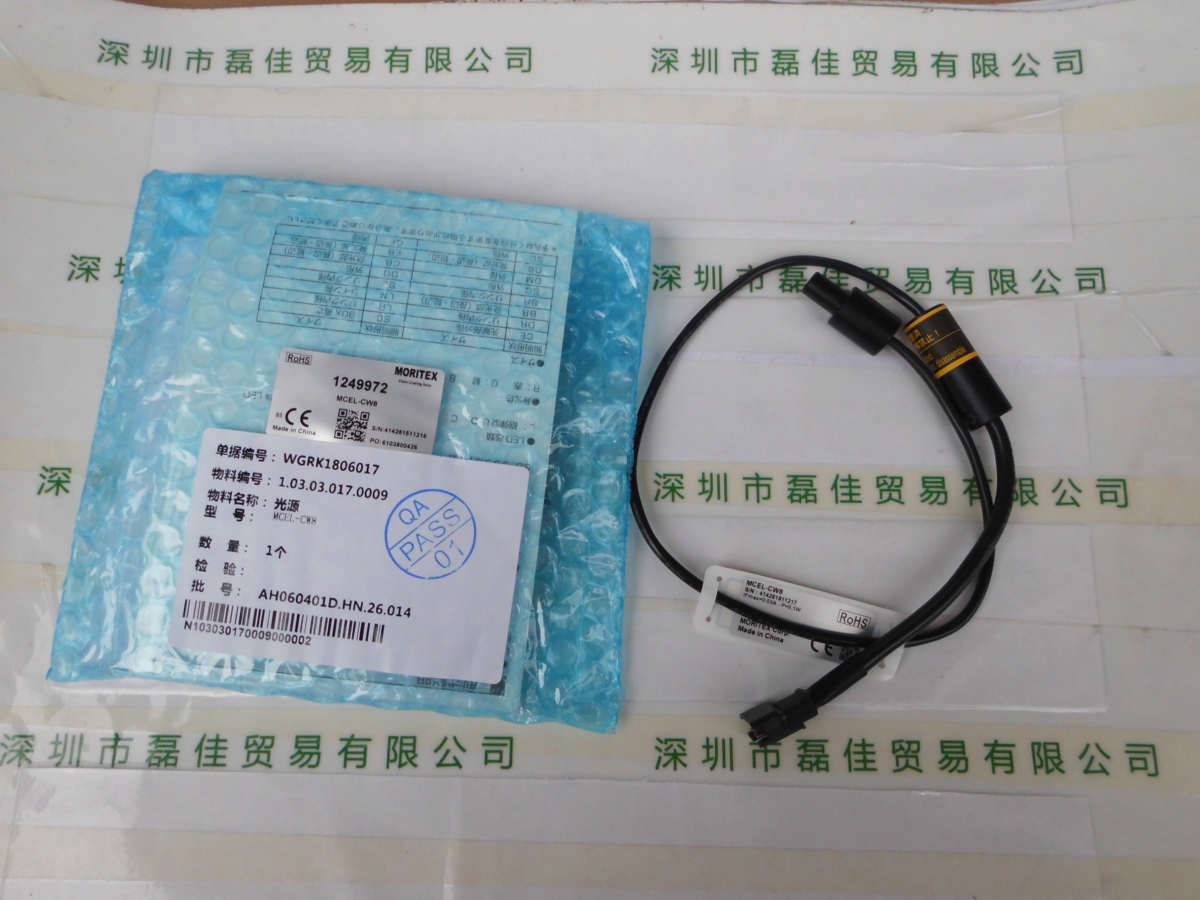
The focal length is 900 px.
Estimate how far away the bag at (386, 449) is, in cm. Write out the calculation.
Edges: (93, 433), (627, 482)
Real size ≈ 15.7 cm
Size in pixels = √((627 − 93)² + (482 − 433)²) = 536 px
Distance = focal length × real size ÷ size in pixels = 900 × 15.7 ÷ 536 = 26.4 cm
